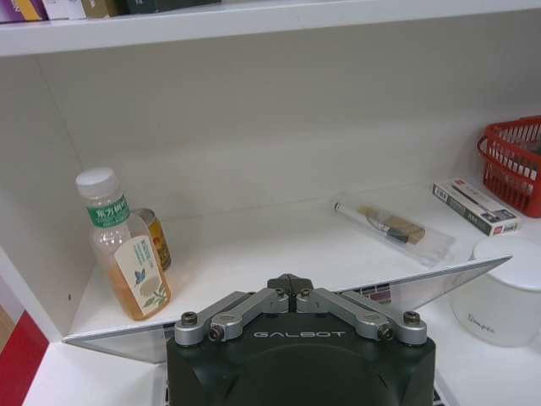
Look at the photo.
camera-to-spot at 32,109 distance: 16.4 inches.
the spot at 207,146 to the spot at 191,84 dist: 4.0 inches.
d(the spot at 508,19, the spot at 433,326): 19.3 inches.
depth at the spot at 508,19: 20.6 inches.
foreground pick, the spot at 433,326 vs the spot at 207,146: The spot at 433,326.
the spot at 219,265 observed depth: 20.2 inches.
